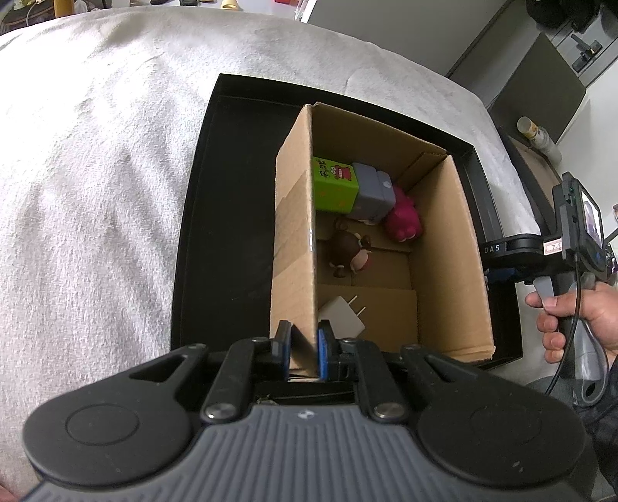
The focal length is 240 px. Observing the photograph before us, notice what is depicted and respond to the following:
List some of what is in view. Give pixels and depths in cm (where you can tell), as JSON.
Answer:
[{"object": "cardboard box", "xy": [297, 232], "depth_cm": 15.4}, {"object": "green block", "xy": [334, 185], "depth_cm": 19.8}, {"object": "pink toy", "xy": [404, 222], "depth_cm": 22.4}, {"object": "white cloth", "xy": [97, 193], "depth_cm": 19.0}, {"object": "white charger plug", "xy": [342, 315]}, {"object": "tray", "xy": [216, 232], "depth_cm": 21.7}]

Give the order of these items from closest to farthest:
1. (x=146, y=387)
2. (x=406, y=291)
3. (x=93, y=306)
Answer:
(x=146, y=387)
(x=93, y=306)
(x=406, y=291)

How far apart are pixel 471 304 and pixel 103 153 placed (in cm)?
39.4

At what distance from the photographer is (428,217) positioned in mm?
230

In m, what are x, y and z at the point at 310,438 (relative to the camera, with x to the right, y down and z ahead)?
(0.002, 0.046, 0.047)

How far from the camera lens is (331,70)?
1.117 ft

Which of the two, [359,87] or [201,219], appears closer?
[201,219]

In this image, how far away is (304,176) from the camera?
0.509 feet

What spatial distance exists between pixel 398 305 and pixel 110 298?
0.264m

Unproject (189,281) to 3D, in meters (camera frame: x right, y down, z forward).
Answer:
(-0.095, 0.030, 0.199)

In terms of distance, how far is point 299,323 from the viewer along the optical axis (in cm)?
13.5

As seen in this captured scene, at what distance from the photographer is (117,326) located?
0.165 metres

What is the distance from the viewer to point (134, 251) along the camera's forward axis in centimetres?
18.8

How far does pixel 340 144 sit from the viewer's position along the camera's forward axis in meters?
0.207

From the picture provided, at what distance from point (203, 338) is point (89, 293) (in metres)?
0.115

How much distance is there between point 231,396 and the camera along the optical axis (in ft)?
0.200

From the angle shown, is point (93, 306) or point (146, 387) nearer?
point (146, 387)

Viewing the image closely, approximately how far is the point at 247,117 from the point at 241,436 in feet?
0.971
